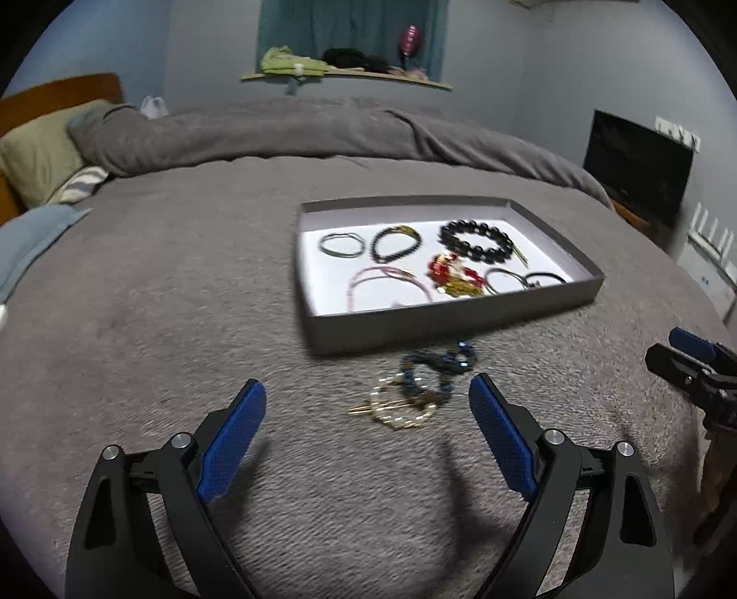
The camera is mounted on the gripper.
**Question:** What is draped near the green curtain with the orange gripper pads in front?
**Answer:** The gripper pads are blue, not orange.

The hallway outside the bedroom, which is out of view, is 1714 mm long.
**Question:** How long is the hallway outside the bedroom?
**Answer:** The hallway is 1714 mm long.

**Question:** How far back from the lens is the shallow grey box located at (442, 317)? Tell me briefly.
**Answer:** Estimated at 18.0 cm.

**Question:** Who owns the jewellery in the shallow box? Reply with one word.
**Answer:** Unknown

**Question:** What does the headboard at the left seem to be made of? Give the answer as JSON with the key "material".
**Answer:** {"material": "wood"}

